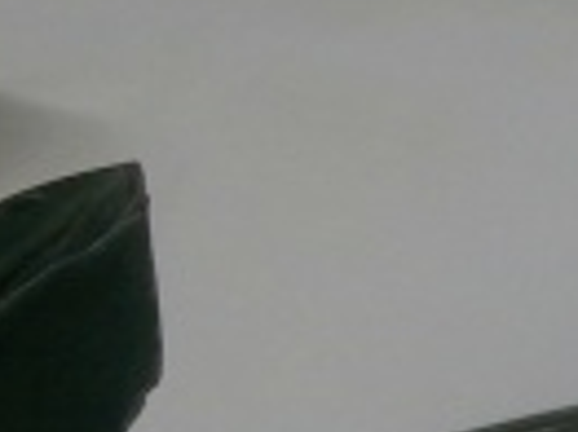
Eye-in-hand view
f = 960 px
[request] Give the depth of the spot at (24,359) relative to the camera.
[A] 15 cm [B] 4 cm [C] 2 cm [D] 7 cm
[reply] D
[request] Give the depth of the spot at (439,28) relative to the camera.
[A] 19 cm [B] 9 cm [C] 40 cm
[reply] C
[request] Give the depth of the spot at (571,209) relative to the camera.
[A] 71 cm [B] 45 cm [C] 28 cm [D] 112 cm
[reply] C
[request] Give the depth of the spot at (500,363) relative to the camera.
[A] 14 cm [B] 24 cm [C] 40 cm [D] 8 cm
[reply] B
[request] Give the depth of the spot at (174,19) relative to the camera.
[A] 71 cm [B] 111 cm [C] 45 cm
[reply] C
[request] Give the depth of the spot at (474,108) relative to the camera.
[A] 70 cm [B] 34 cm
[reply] B
